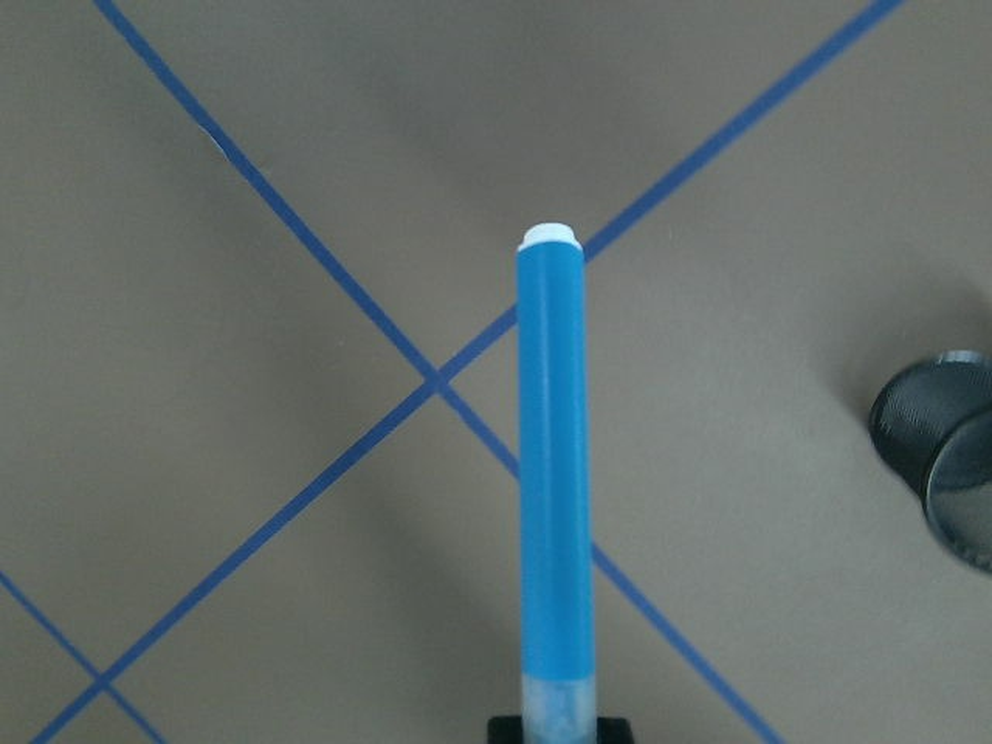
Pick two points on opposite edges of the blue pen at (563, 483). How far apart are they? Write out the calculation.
Physical size ≈ 1.3 cm
Opposite edges: (521, 484), (588, 483)
Size in pixels = √((588 − 521)² + (484 − 483)²) = 67 px
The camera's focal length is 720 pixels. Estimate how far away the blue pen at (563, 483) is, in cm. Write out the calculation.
Depth = focal length × physical size / size in pixels = 720 × 1.3 / 67 = 14.0 cm
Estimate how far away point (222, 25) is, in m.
0.428
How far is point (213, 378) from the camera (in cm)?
48.0
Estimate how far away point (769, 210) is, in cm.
39.4
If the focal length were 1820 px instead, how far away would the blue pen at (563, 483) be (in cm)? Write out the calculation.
Depth = focal length × physical size / size in pixels = 1820 × 1.3 / 67 = 35.3 cm
